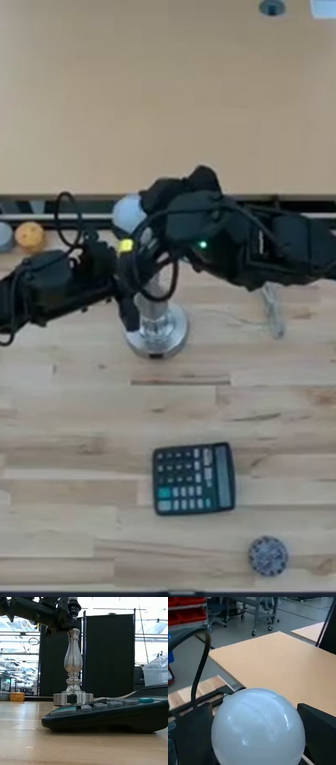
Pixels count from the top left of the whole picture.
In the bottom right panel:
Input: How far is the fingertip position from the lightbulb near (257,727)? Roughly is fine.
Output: 3 cm
